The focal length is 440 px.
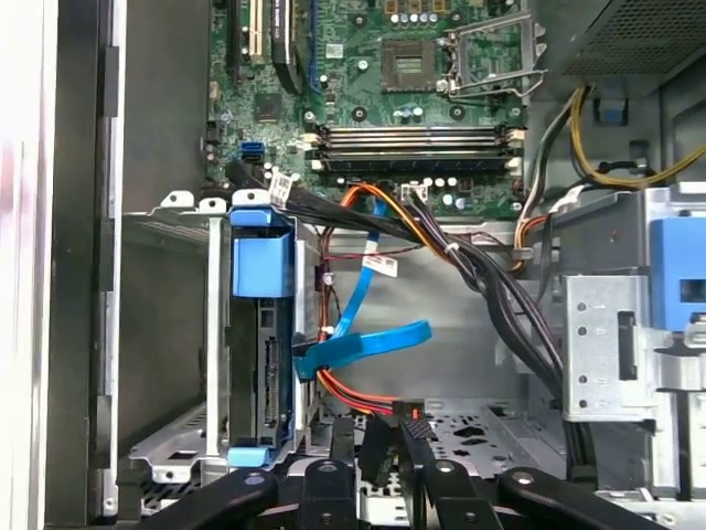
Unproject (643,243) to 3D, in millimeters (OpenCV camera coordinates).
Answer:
(125, -11, 185)

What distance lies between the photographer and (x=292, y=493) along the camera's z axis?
106 millimetres

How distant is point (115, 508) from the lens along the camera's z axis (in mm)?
184

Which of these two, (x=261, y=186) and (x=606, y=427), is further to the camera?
(x=261, y=186)

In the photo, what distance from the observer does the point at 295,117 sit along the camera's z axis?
0.341m

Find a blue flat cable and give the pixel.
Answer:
(370,337)

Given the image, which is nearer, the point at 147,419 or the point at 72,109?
the point at 72,109

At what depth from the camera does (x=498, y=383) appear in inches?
13.39

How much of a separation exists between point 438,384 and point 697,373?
7.47 inches

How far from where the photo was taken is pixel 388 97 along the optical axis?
1.107ft

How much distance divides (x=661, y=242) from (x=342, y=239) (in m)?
0.217

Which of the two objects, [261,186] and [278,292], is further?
[261,186]

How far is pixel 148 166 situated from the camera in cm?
24.0

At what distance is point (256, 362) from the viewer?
198mm

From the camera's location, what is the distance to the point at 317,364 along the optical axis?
0.494 ft

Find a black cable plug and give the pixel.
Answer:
(408,414)

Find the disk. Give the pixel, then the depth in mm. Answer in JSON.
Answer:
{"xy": [267, 366], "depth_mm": 199}

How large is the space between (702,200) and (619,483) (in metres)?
0.130

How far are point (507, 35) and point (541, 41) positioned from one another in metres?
0.036

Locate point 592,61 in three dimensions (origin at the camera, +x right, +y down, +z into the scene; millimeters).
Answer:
(158, -136, 282)
